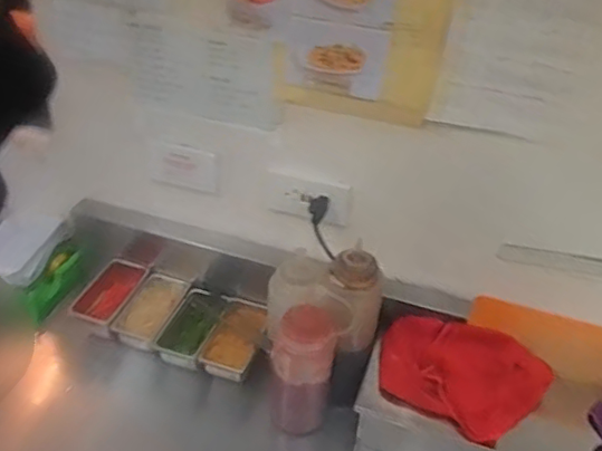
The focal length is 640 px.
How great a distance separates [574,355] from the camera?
34.78 inches

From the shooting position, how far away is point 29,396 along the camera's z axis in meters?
0.970

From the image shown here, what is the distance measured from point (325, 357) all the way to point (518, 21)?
18.21 inches

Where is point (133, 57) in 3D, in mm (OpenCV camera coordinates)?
(-231, -232, 874)

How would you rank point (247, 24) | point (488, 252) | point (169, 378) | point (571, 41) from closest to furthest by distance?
point (571, 41) → point (247, 24) → point (488, 252) → point (169, 378)

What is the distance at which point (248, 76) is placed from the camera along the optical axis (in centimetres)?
84.2

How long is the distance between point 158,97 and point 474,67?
16.85 inches

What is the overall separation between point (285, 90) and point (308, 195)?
0.158m

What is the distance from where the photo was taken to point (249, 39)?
0.814m

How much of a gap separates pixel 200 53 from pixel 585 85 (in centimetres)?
47.2

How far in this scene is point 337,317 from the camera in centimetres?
81.5

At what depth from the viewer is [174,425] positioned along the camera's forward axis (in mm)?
968

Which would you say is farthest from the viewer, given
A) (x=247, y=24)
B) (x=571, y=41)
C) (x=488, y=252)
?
(x=488, y=252)

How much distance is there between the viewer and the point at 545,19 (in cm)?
70.7

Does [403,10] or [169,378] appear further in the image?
[169,378]

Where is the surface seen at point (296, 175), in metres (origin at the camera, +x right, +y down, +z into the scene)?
(-0.007, -0.072, 0.935)

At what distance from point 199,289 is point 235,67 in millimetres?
370

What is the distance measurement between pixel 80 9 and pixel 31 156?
0.922 feet

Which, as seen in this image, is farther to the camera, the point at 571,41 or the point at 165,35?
the point at 165,35

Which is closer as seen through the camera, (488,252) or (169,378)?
(488,252)

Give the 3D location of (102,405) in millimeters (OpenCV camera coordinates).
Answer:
(-309, 280, 982)

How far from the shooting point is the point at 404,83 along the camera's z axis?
2.577 ft

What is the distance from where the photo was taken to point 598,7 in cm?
69.4
